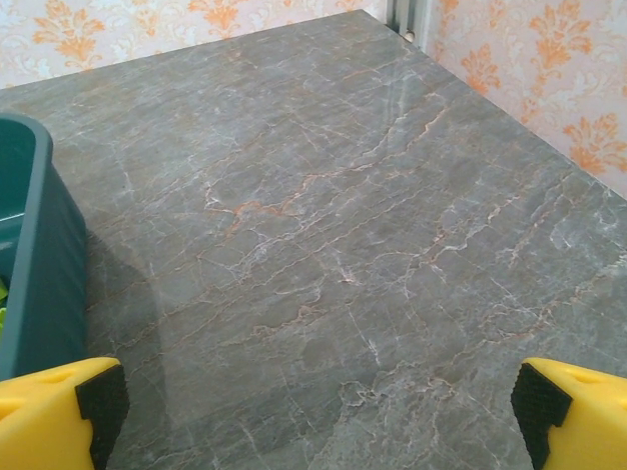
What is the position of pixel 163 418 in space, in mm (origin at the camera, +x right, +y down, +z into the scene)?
(-62, 76, 162)

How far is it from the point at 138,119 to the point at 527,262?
0.30 m

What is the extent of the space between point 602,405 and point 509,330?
0.12 metres

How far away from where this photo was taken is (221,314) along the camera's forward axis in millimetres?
192

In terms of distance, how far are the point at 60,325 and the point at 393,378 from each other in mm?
137

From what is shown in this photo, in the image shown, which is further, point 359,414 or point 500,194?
point 500,194

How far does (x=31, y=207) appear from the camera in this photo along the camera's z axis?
6.08 inches

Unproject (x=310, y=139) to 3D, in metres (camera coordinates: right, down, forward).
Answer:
(-0.002, -0.069, 0.282)

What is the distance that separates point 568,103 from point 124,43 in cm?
40.6

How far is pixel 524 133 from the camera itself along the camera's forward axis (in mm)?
269

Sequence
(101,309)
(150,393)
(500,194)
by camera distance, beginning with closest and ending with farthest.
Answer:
(150,393)
(101,309)
(500,194)

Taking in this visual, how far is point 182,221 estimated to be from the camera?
0.24 meters

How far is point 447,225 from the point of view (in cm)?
21.9

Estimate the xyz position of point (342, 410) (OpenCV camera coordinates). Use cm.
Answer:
(1.2, 7.1, 15.9)

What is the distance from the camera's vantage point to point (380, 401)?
0.524 ft

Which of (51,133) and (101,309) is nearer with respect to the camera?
(101,309)

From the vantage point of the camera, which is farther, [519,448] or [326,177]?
[326,177]

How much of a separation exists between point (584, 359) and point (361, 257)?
4.27 inches

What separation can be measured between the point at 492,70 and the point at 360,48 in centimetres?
12.7

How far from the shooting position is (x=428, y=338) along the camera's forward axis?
0.577 ft

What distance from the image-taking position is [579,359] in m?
0.16

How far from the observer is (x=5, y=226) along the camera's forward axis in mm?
233

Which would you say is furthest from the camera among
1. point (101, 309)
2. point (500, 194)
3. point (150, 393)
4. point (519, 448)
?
point (500, 194)
